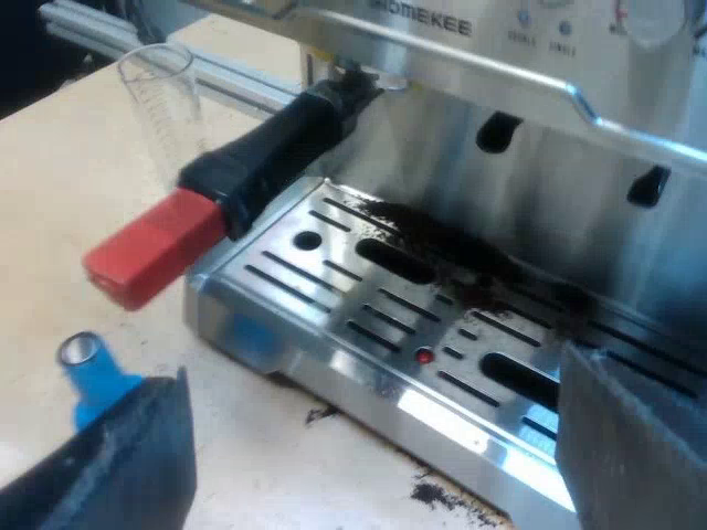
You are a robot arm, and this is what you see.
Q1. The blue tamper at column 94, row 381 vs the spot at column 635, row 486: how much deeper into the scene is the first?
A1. 27.3 centimeters

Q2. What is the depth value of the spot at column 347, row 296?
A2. 40.1 centimeters

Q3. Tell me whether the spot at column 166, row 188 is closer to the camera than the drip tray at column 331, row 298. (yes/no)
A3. no

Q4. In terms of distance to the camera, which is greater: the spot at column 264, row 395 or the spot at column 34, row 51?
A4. the spot at column 34, row 51

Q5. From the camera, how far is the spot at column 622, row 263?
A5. 37.5 centimeters

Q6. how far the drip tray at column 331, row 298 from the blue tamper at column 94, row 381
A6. 13.7 centimeters

